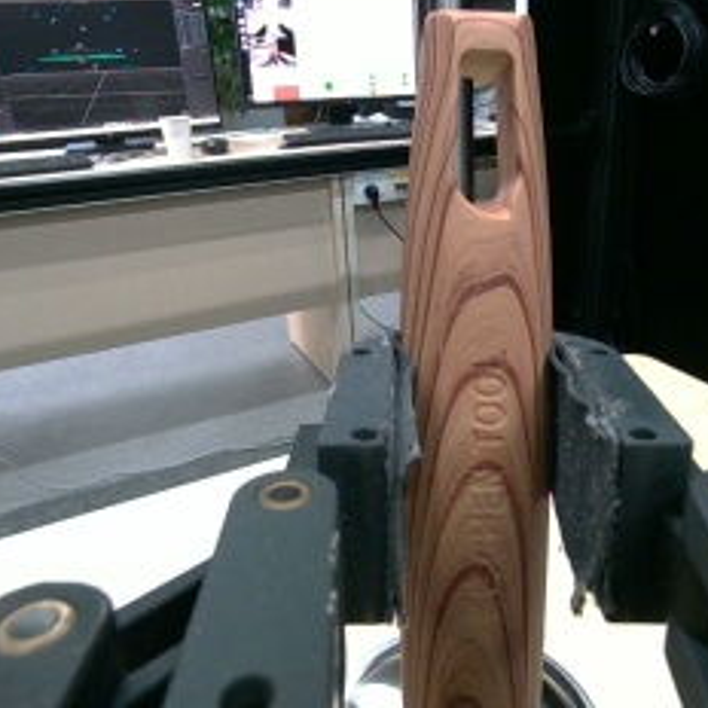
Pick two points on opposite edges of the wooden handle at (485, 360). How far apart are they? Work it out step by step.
True span ≈ 2.0 cm
Endpoints: (413, 360), (544, 360)
Apparent span = 544 - 413 = 131 px
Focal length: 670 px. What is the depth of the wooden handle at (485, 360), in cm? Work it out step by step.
Distance from the camera = focal length * true span / apparent span = 670 * 2.0 / 131 = 10.2 cm
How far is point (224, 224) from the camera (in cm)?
174.7
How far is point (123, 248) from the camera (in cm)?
165.6
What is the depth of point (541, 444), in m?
0.10
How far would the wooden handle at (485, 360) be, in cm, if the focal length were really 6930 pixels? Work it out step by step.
Distance from the camera = focal length * true span / apparent span = 6930 * 2.0 / 131 = 105.8 cm
